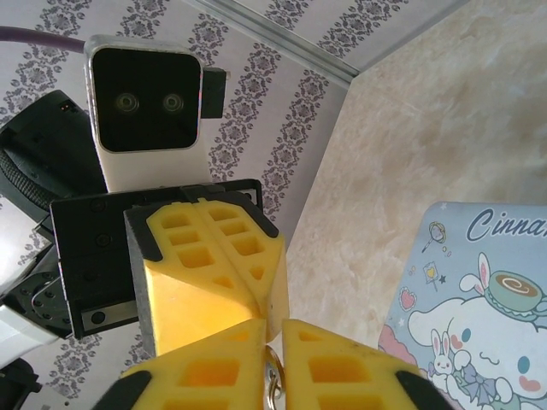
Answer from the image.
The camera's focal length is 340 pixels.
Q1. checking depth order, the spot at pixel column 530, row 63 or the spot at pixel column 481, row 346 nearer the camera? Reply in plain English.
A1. That's the spot at pixel column 481, row 346.

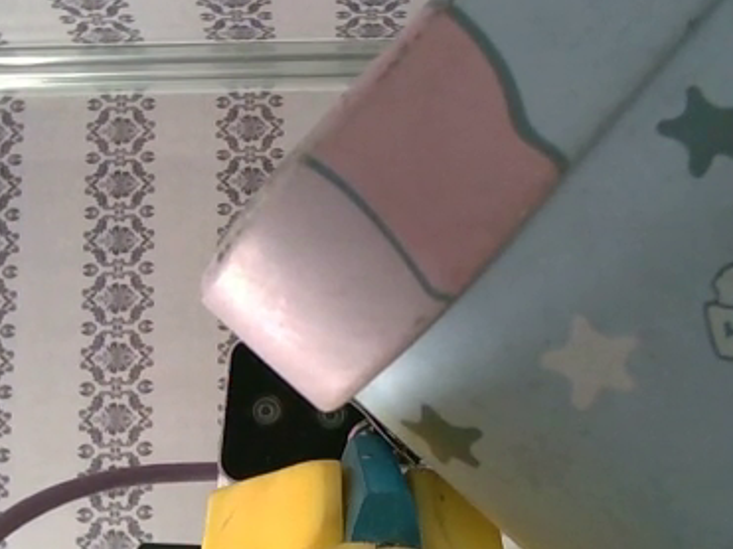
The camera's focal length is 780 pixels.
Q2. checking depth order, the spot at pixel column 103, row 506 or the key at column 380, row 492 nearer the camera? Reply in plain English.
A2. That's the key at column 380, row 492.

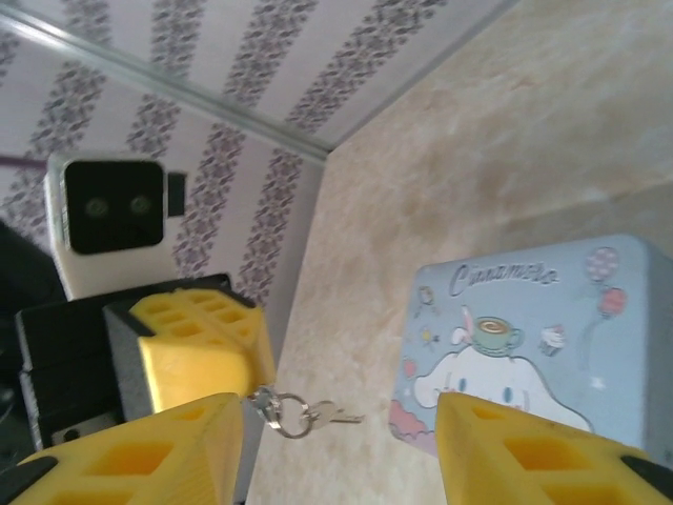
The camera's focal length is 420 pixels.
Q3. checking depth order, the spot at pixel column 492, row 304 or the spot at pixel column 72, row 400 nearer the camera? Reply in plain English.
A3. That's the spot at pixel column 72, row 400.

